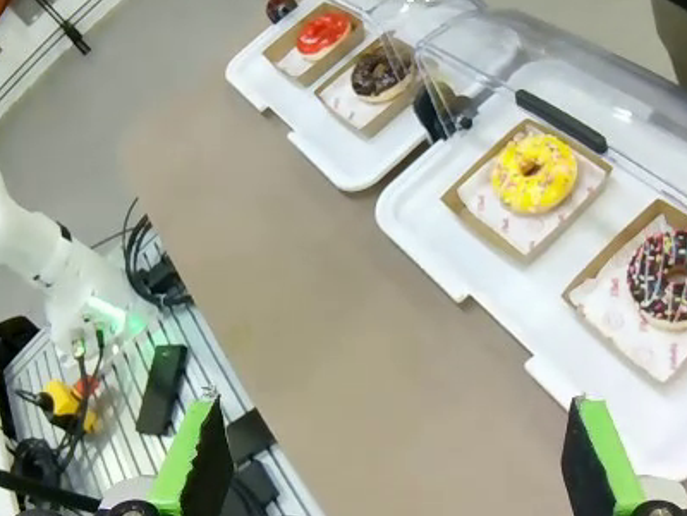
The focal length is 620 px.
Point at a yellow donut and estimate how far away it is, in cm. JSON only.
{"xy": [535, 171], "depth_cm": 65.9}
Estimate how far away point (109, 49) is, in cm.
346.7
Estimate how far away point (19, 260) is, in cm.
87.2
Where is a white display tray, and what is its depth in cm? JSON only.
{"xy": [672, 423], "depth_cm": 47.1}
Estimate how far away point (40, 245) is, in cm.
89.8
